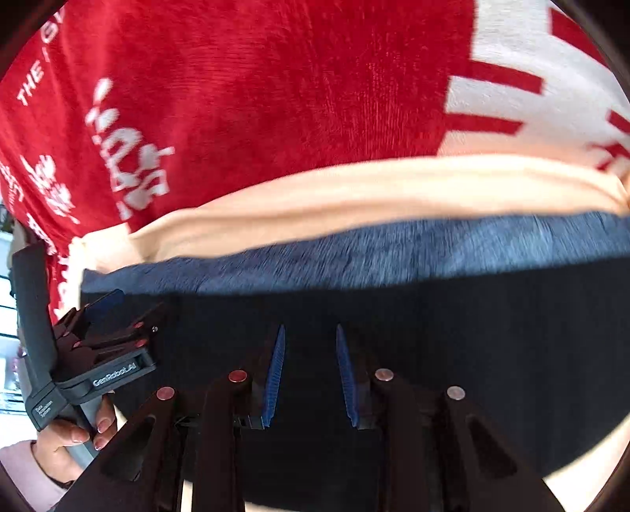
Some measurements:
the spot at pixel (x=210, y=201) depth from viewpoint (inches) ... 7.3
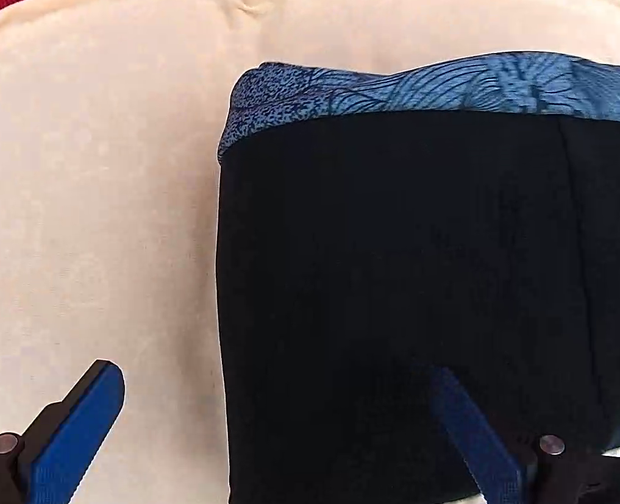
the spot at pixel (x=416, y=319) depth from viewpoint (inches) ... 5.2
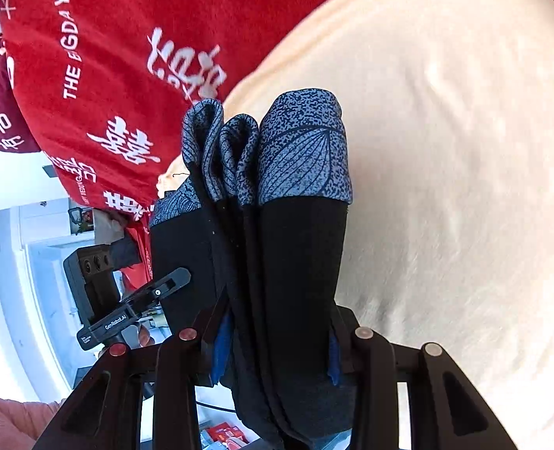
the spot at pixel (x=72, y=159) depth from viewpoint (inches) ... 22.5
